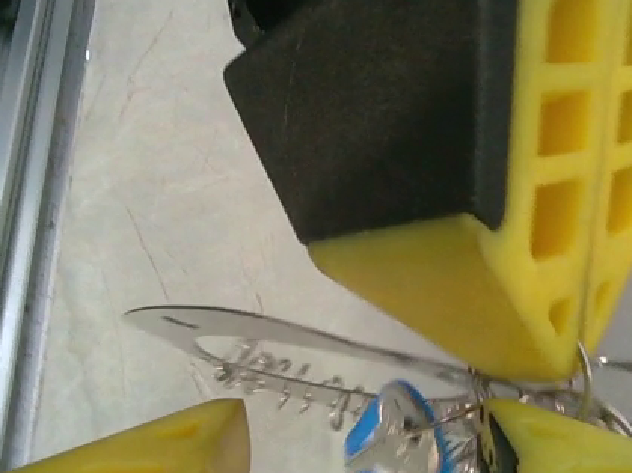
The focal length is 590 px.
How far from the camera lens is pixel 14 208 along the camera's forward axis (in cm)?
28.3

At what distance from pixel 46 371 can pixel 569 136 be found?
24.7 cm

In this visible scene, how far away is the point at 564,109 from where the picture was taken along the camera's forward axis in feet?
0.230

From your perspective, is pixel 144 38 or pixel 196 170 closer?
pixel 196 170

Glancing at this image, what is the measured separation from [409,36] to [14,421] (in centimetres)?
25.1

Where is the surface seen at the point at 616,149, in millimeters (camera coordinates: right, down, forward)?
(41, -12, 78)

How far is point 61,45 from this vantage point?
0.318 m

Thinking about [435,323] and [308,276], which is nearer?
[435,323]

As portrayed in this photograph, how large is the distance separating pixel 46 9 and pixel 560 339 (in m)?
0.335

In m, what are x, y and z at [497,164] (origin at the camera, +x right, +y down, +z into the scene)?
(0.019, -0.008, 0.061)

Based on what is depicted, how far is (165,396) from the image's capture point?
264 millimetres

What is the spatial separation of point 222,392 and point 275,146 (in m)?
0.201

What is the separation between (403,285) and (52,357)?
22.6cm

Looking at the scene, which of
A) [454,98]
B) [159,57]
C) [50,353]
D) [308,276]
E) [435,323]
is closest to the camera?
[454,98]

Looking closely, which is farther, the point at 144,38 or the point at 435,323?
the point at 144,38

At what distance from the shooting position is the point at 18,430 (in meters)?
0.251

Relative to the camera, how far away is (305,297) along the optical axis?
291 millimetres

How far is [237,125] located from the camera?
1.045 feet

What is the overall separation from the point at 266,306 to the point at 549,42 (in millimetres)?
231

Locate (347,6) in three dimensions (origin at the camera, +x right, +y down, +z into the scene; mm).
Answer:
(4, -27, 69)

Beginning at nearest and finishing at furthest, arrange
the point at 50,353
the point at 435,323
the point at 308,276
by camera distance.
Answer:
1. the point at 435,323
2. the point at 50,353
3. the point at 308,276

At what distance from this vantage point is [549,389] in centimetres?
9.1

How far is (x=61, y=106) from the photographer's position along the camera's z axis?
12.04 inches
